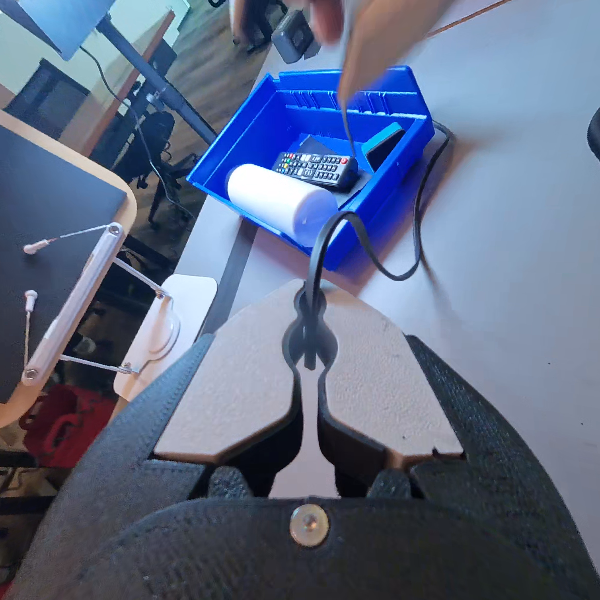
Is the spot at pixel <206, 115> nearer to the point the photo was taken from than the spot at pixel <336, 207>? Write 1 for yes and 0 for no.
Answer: 0
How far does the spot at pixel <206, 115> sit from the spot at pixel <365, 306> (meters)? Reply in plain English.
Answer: Just about 3.488 metres.
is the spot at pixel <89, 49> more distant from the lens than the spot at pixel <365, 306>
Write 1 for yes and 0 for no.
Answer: 1
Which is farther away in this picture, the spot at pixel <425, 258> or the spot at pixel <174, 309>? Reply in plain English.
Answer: The spot at pixel <174, 309> is further away.
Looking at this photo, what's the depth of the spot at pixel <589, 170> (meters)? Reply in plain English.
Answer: Approximately 0.282 metres.
